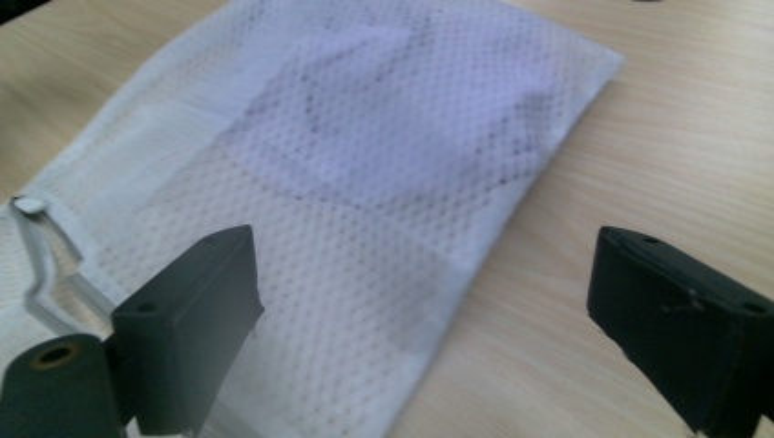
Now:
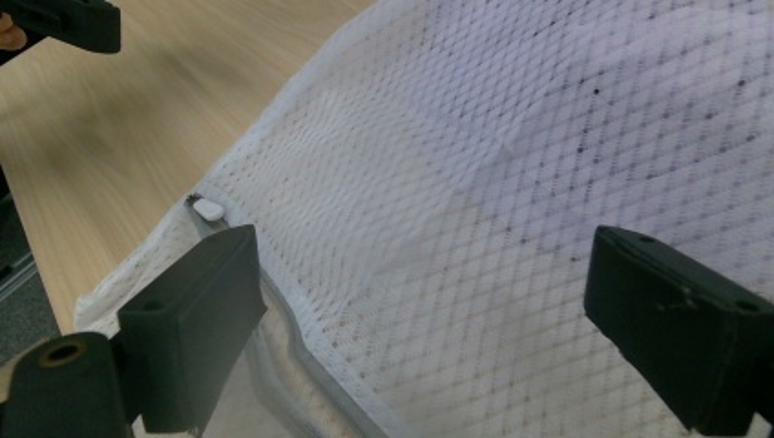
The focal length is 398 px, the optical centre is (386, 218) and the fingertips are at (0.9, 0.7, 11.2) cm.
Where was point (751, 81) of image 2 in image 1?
[386, 66]
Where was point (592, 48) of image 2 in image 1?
[300, 52]
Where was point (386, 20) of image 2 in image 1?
[192, 53]
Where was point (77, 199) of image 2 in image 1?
out of view
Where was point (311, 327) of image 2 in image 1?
[91, 262]
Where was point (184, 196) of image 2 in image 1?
[9, 198]
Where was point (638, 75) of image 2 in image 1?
[326, 68]
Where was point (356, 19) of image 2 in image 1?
[166, 49]
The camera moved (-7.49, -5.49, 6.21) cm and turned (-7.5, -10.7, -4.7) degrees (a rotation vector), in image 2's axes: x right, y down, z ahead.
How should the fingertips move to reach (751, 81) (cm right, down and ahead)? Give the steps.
In image 1: (386, 66)
Lens distortion: small
With the camera's turn undone = (386, 66) rotated by (7.5, 10.7, 4.7) degrees = (480, 2)
Disparity in x = 480 - 751 = -271 px
Pixels from centre = 480 - 386 = 94 px
Depth = (focal length * move right - pixels from centre * move ahead) / disparity = (398 * (-7.49) - 94 * 6.21) / (-271) = (-2981.02 - 583.74) / (-271) = -3564.76 / (-271) = 13.2 cm
Right of the camera = (x - centre x) * depth / focal length = (751 - 386) * 13.2 / 398 = 12.1 cm
Down from the camera = (y - centre y) * depth / focal length = (81 - 218) * 13.2 / 398 = -4.5 cm
Offset = (right, down, depth) - fingertips = (12.1, -4.5, 13.2) - (0.9, 0.7, 11.2) = (11.2, -5.2, 2.0) cm
Between the fingers? no
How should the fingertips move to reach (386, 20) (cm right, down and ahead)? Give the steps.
In image 1: (192, 53)
Lens distortion: small
With the camera's turn undone = (192, 53) rotated by (7.5, 10.7, 4.7) degrees = (284, -11)
Disparity in x = 284 - 386 = -102 px
Pixels from centre = 284 - 386 = -102 px
Depth = (focal length * move right - pixels from centre * move ahead) / disparity = (398 * (-7.49) - (-102) * 6.21) / (-102) = (-2981.02 - (-633.42)) / (-102) = -2347.6 / (-102) = 23.0 cm
Right of the camera = (x - centre x) * depth / focal length = (386 - 386) * 23.0 / 398 = 0.0 cm
Down from the camera = (y - centre y) * depth / focal length = (20 - 218) * 23.0 / 398 = -11.4 cm
Offset = (right, down, depth) - fingertips = (0.0, -11.4, 23.0) - (0.9, 0.7, 11.2) = (-0.9, -12.1, 11.8) cm
Between the fingers? no
